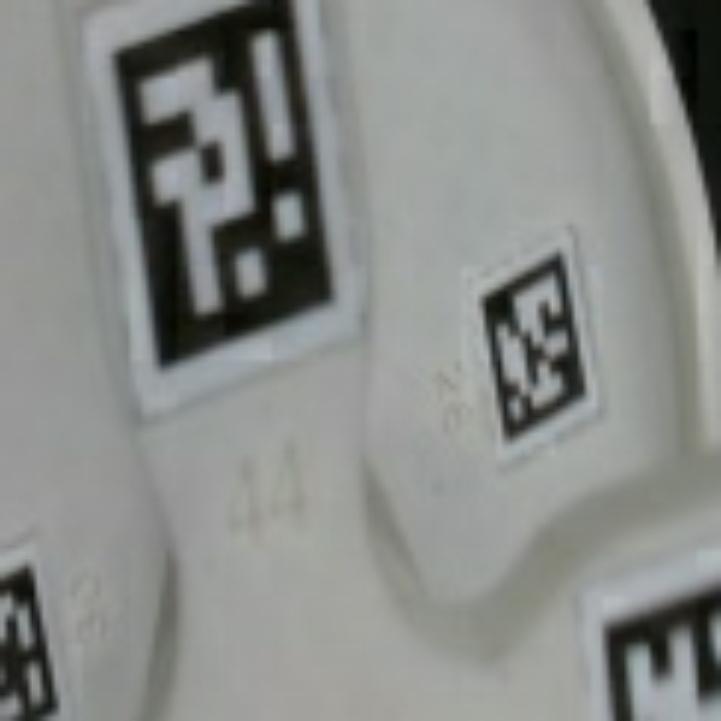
depth offset pixel column 363, row 127 relative to pixel column 304, row 493 ... 106mm.
estimated depth of pixel column 26, row 682 ... 207mm.
camera range to pixel column 434, row 180 ... 210mm.
